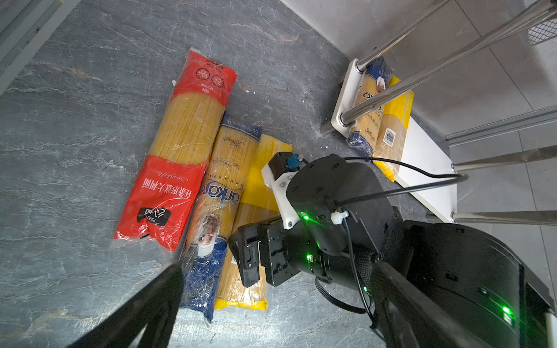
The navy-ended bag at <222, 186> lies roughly 22.2 centimetres from the fingertips.
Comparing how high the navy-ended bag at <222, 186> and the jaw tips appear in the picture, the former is higher.
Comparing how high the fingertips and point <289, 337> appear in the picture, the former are higher.
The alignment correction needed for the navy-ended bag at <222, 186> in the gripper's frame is 8.2 centimetres left and 7.3 centimetres down.
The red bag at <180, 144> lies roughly 24.7 centimetres from the fingertips.
